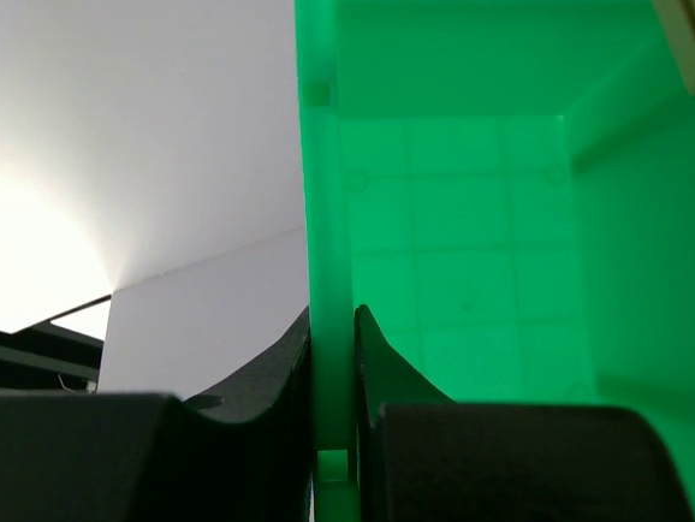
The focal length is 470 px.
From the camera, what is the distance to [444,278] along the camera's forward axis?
19.6 centimetres

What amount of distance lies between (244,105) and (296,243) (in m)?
0.288

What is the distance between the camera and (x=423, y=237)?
0.197 m

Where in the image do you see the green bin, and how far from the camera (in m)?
(333, 202), 0.117 m

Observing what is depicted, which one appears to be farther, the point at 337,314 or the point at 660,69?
the point at 660,69

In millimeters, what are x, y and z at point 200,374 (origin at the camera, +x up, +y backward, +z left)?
(-169, -708, 219)

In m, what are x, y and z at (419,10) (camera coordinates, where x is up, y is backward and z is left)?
(0.074, -0.136, -0.021)

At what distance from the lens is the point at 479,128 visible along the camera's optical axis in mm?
202

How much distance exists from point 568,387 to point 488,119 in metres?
0.119

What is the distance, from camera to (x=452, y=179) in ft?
0.656

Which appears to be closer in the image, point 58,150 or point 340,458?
point 340,458

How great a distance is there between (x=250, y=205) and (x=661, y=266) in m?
0.628

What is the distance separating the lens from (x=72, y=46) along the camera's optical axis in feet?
1.458

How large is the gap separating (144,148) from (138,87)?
0.285 ft

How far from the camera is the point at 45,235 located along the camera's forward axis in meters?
0.639

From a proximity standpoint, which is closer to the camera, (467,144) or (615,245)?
(615,245)

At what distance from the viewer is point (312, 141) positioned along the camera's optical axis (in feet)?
0.393

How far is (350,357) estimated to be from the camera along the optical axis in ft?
0.362
